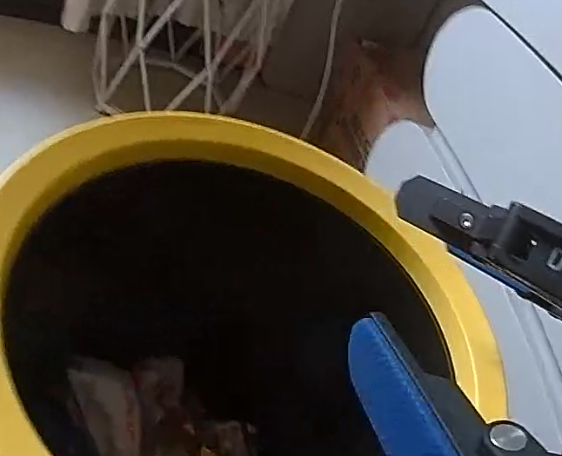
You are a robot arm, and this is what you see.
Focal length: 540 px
Which object, the spot at pixel (86, 148) or the spot at pixel (284, 306), has more distance to the camera?
Answer: The spot at pixel (284, 306).
Camera-to-spot at pixel (531, 333) range? Report lengths in inches. Roughly is fine.
Answer: 20 inches.
Please report how much more distance separates the camera from the spot at pixel (226, 68) than from the spot at pixel (462, 426). Report lengths in inches. Roughly is fine.
Answer: 43 inches.
